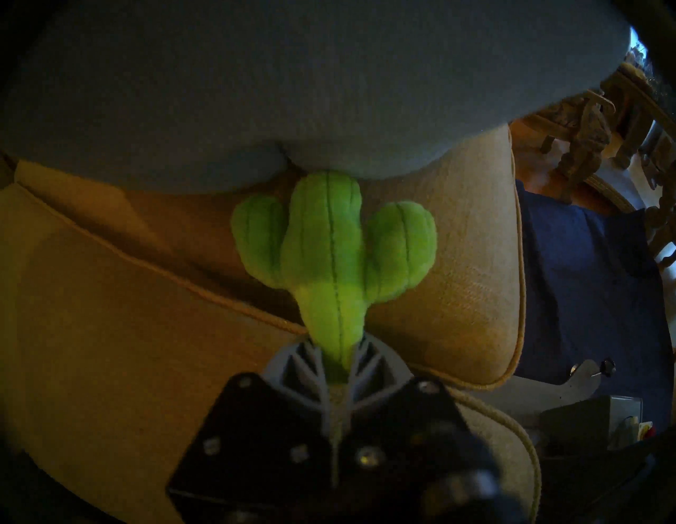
(1) Depth of the point at column 531, row 476 minus depth of the point at column 400, row 402?
a: 4.8 cm b: 3.2 cm
Solution: b
(2) does the cactus located at column 334, row 252 sit closer to the lens than the point at column 557, row 299 does
a: Yes b: No
Solution: a
(3) For this image, determine the depth of the point at column 571, row 202.
a: 75.8 cm b: 120.9 cm c: 192.8 cm
Solution: b
(4) Given 100 cm, is the point at column 533, row 399 nearer the camera than that?
a: Yes b: No
Solution: a
